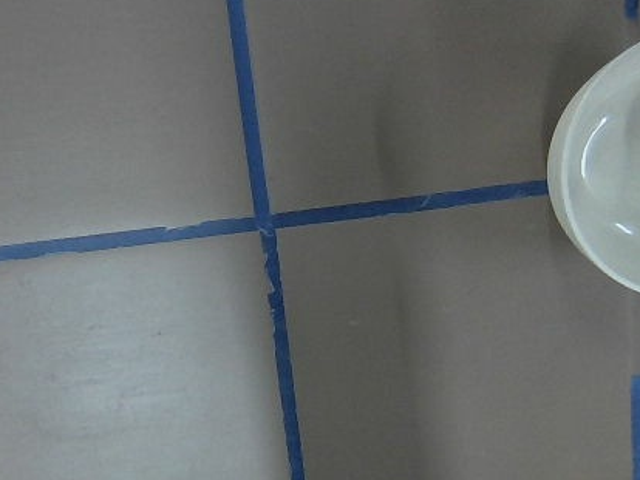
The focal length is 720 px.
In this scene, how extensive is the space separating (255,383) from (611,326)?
0.797ft

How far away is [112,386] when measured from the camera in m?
0.46

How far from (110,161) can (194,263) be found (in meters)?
0.08

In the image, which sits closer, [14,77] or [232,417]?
[14,77]

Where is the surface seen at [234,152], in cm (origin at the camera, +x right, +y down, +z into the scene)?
(-5.4, -5.5, 45.1)

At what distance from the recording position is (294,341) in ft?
1.55

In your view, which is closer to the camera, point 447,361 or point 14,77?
point 14,77

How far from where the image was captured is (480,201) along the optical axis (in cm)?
47.5

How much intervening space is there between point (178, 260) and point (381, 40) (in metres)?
0.18

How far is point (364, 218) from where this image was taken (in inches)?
18.37

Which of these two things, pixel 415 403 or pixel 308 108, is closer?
pixel 308 108

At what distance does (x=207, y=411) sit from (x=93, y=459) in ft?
0.28

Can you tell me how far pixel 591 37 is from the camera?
0.47 metres

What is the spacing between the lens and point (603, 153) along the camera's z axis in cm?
47.9

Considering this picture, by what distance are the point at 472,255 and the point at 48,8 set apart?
1.000ft

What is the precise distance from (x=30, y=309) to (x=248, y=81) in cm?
20.0

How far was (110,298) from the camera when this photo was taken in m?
0.45

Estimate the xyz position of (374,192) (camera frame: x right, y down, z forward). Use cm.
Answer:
(3.5, -3.0, 46.5)

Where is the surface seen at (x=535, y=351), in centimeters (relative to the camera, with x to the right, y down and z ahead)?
(14.5, 7.6, 49.3)

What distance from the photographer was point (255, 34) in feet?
1.46

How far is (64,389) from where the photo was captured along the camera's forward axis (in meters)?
0.46
